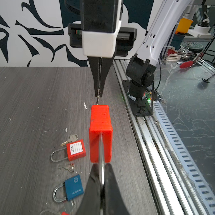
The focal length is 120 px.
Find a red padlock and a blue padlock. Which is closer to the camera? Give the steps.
Red padlock: at (100, 134), depth ≈ 10.1 cm
Blue padlock: at (73, 187), depth ≈ 26.0 cm
Depths: 10.1 < 26.0
Closer: red padlock
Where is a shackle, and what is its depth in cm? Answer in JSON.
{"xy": [101, 149], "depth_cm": 9.3}
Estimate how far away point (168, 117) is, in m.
0.423
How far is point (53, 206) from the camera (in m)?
0.247
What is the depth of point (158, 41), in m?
0.355
